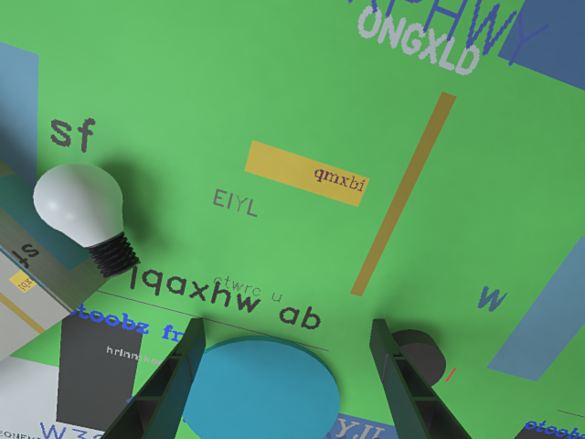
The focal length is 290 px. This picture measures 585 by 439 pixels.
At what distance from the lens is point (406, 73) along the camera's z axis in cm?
12.2

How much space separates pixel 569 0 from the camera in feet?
0.371

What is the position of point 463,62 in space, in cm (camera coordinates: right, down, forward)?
(7.2, -6.6, 12.1)

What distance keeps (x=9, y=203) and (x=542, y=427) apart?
1.107 ft

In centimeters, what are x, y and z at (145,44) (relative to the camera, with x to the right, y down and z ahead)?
(-6.1, -7.2, 11.9)

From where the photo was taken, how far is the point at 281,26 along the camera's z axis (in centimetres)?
11.6

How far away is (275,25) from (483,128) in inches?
4.00

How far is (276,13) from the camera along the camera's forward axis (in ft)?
0.377

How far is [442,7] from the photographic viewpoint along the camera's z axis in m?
0.114

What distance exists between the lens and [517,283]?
157 millimetres

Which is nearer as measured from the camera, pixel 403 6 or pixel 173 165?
pixel 403 6

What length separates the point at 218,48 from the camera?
11.9cm

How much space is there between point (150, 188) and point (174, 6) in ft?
0.254

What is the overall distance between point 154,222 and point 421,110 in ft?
0.454

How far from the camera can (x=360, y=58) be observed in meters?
0.120
